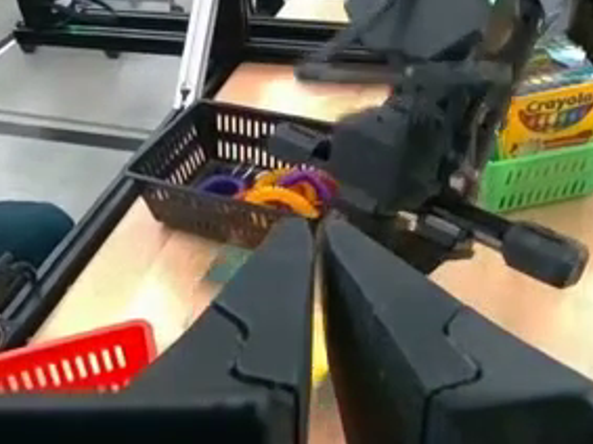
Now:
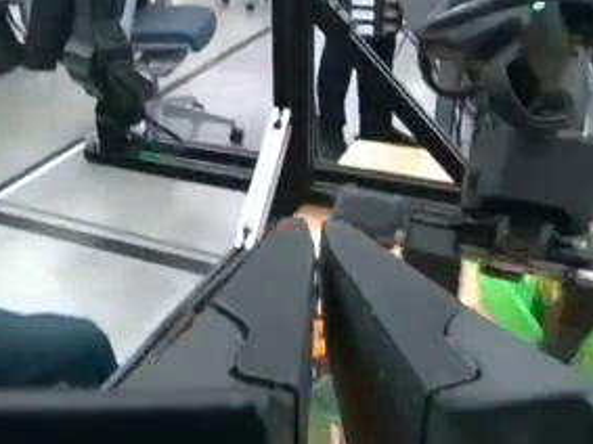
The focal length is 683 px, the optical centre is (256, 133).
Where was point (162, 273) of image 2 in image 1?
[115, 156]
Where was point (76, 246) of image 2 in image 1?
[24, 139]
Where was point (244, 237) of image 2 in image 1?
[182, 100]
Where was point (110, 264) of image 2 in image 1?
[61, 153]
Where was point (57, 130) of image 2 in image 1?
out of view
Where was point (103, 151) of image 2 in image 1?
[31, 30]
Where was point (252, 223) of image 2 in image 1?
[189, 84]
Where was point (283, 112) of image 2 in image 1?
out of view
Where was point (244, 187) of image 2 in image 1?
[178, 51]
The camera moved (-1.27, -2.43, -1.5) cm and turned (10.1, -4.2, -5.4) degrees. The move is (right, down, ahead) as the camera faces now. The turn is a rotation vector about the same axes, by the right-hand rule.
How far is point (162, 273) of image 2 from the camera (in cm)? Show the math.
Match in image 1: (115, 156)
Lens distortion: small
With the camera's turn undone = (115, 156) rotated by (-10.1, 4.2, 5.4) degrees = (157, 266)
Parallax in y = 266 − 273 = -7 px, too small to triangulate
Depth by eye ≈ 210.4 cm
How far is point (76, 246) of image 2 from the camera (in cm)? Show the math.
Match in image 1: (24, 139)
Lens distortion: small
With the camera's turn undone = (24, 139) rotated by (-10.1, 4.2, 5.4) degrees = (71, 240)
Parallax in y = 240 − 246 = -6 px, too small to triangulate
Depth by eye ≈ 225.9 cm
